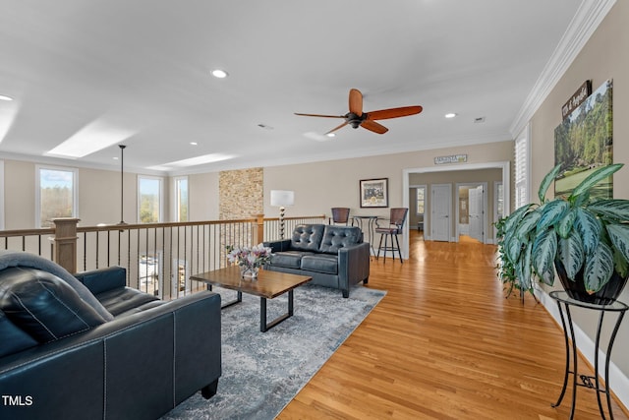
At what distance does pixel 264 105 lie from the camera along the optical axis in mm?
3840

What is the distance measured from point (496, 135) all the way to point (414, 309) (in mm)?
4087

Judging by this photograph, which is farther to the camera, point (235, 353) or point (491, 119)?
point (491, 119)

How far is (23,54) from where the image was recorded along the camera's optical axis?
2.51 meters

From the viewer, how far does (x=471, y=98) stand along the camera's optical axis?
11.9 ft

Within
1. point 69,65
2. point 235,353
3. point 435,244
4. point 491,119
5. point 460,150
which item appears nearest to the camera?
point 235,353

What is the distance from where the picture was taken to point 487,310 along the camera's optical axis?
310 cm

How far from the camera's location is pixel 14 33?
7.27 feet

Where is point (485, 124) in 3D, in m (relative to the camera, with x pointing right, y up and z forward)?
(2.94, 1.47, 4.72)

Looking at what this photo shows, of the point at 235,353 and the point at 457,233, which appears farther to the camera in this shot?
the point at 457,233

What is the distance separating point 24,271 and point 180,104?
3.23 meters

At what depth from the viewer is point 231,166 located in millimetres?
8766

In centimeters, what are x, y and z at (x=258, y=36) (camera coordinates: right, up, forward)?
(-47, 146, 232)

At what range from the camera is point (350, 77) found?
301cm

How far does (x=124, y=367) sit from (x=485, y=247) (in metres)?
8.51

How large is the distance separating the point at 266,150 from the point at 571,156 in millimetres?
5702

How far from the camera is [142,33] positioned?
2.26 m

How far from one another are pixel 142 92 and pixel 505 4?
3.75 metres

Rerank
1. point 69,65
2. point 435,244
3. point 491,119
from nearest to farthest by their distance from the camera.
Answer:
1. point 69,65
2. point 491,119
3. point 435,244

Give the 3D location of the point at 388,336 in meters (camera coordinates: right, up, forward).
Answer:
(0.67, -1.15, 2.48)

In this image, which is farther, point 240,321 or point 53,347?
point 240,321

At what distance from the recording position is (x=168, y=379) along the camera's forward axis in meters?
1.37

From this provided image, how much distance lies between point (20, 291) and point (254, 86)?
2863mm
